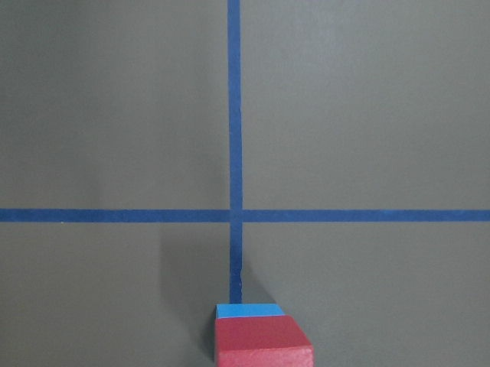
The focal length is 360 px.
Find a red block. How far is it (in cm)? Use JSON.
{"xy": [269, 340], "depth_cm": 19.7}
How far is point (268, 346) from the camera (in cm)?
18.9
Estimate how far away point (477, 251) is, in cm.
30.2
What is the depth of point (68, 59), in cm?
27.1
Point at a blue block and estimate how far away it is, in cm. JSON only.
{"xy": [235, 310], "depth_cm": 26.9}
